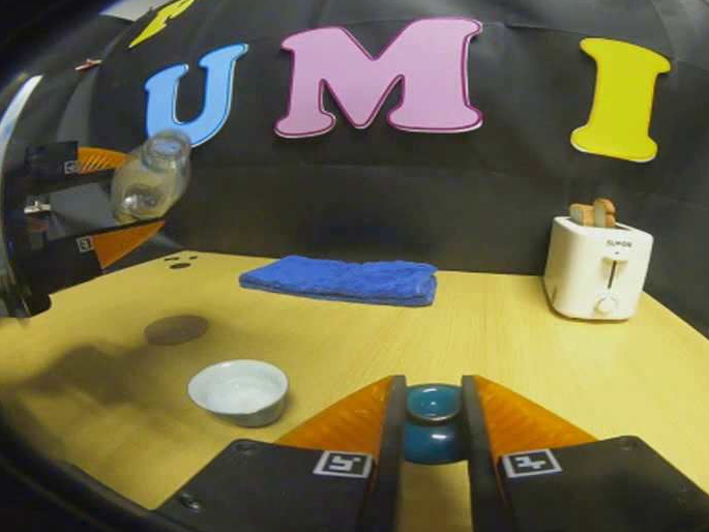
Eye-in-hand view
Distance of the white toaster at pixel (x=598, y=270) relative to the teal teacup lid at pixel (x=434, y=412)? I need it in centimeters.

37.8cm

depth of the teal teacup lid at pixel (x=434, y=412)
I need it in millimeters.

112mm

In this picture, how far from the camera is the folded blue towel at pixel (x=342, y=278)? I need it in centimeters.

55.9cm

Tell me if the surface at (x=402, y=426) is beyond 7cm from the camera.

Yes

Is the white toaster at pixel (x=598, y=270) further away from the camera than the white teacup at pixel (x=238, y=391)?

Yes

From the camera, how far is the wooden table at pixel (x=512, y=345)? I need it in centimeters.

33.5cm

